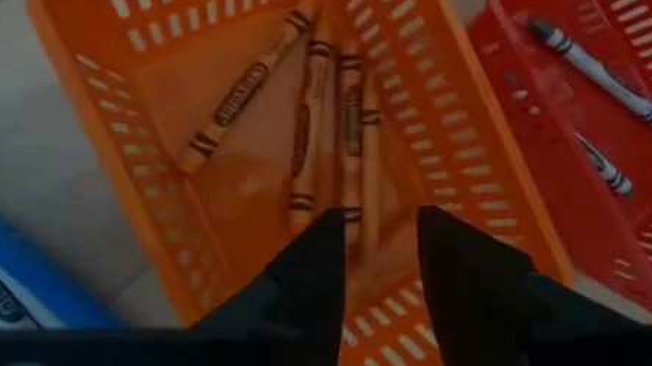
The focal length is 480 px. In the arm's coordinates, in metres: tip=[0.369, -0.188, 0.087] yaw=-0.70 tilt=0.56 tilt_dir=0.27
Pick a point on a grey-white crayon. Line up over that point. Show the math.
Grey-white crayon: at (8, 315)
Where the gripper would land: (298, 213)
Gap right in the picture ≈ -0.095 m
Gap up in the picture ≈ -0.029 m
Picture right, in the arm's axes = (cos(yaw), sin(yaw)) = (cos(-0.70), sin(-0.70)) = (0.765, -0.644)
Picture up, in the arm's axes = (-sin(yaw), cos(yaw)) = (0.644, 0.765)
Move = gap right * picture right + gap up * picture up = -0.095 * (0.765, -0.644) + (-0.029) * (0.644, 0.765) = (-0.091, 0.039) m
Target = tip + move = (0.369, -0.188) + (-0.091, 0.039) = (0.278, -0.149) m
Distance to move = sqrt((-0.091)^2 + 0.039^2) = 0.099 m
Lined up to begin with (within 0.02 m)? 0.099 >= 0.02, so no
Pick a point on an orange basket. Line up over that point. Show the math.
Orange basket: at (157, 15)
Where the gripper would land: (298, 213)
Gap right in the picture ≈ -0.055 m
Gap up in the picture ≈ 0.066 m
Picture right, in the arm's axes = (cos(yaw), sin(yaw)) = (cos(-0.70), sin(-0.70)) = (0.765, -0.644)
Picture up, in the arm's axes = (-sin(yaw), cos(yaw)) = (0.644, 0.765)
Move = gap right * picture right + gap up * picture up = -0.055 * (0.765, -0.644) + 0.066 * (0.644, 0.765) = (0.000, 0.086) m
Target = tip + move = (0.369, -0.188) + (0.000, 0.086) = (0.369, -0.102) m
Distance to move = sqrt(0.000^2 + 0.086^2) = 0.086 m
Lined up to begin with (within 0.02 m)? 0.086 >= 0.02, so no
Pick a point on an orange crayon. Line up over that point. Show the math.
Orange crayon: at (319, 56)
Where the gripper would land: (298, 213)
Gap right in the picture ≈ 0.006 m
Gap up in the picture ≈ 0.063 m
Picture right, in the arm's axes = (cos(yaw), sin(yaw)) = (cos(-0.70), sin(-0.70)) = (0.765, -0.644)
Picture up, in the arm's axes = (-sin(yaw), cos(yaw)) = (0.644, 0.765)
Move = gap right * picture right + gap up * picture up = 0.006 * (0.765, -0.644) + 0.063 * (0.644, 0.765) = (0.045, 0.044) m
Target = tip + move = (0.369, -0.188) + (0.045, 0.044) = (0.414, -0.144) m
Distance to move = sqrt(0.045^2 + 0.044^2) = 0.063 m
Lined up to begin with (within 0.02 m)? 0.063 >= 0.02, so no
